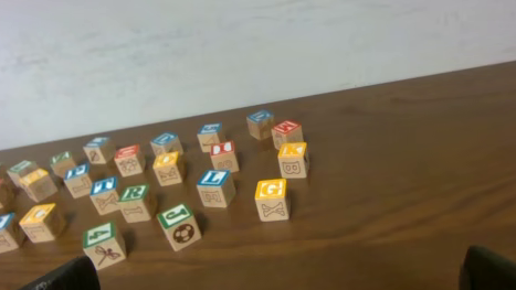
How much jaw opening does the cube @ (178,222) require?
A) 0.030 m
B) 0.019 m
A
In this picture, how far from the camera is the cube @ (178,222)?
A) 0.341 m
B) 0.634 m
A
